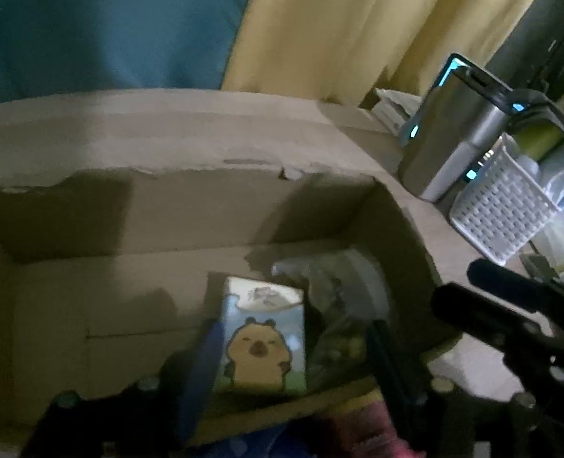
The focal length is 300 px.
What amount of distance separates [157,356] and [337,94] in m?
0.442

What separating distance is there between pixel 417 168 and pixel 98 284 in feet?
1.089

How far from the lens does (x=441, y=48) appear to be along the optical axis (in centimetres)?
38.5

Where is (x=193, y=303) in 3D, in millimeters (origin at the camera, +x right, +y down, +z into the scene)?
(-54, 44, 172)

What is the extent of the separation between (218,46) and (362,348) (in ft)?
1.198

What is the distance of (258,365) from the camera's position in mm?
135

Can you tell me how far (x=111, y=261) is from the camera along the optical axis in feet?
0.555

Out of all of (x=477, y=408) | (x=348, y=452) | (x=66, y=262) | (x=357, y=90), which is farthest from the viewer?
(x=357, y=90)

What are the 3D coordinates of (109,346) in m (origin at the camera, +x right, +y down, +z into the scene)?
(-0.097, 0.063, 0.138)

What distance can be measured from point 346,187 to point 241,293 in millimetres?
97

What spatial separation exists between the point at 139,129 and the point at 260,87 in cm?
19.0

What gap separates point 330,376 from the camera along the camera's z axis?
14.6cm

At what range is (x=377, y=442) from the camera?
0.343 ft

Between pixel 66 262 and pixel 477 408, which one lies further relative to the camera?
pixel 66 262

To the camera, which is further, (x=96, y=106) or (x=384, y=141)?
(x=384, y=141)

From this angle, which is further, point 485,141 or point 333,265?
point 485,141

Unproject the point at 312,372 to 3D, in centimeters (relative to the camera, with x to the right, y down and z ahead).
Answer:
(1.6, 7.5, 14.5)

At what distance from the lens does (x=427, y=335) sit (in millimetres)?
155

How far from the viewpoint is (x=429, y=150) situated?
0.300 m

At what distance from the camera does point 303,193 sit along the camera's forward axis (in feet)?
0.620

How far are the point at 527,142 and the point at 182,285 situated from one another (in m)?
0.369

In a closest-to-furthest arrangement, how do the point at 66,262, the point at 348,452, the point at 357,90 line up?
1. the point at 348,452
2. the point at 66,262
3. the point at 357,90

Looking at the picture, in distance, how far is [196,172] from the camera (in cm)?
15.2
